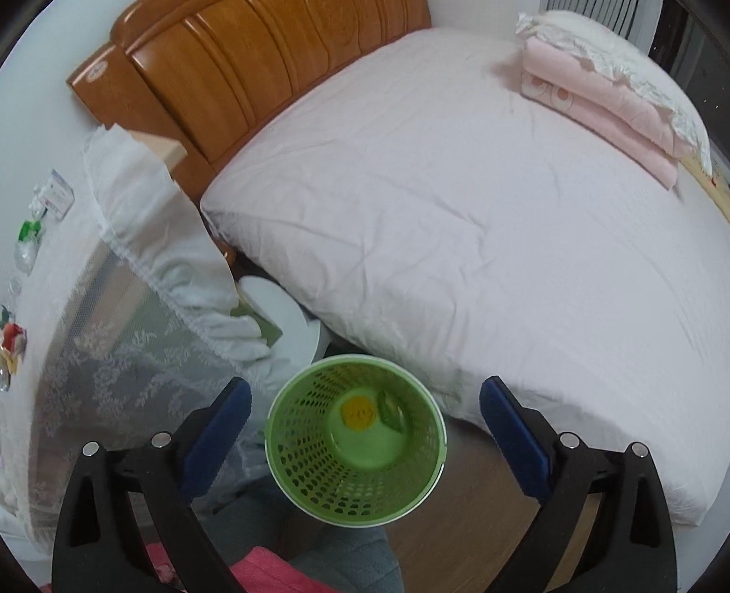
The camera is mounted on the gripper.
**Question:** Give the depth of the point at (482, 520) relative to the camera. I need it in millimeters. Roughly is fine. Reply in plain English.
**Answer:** Its depth is about 681 mm.

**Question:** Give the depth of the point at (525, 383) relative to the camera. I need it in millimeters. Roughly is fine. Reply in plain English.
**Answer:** Its depth is about 388 mm.

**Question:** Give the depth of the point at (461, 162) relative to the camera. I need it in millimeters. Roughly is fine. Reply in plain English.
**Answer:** Its depth is about 564 mm.

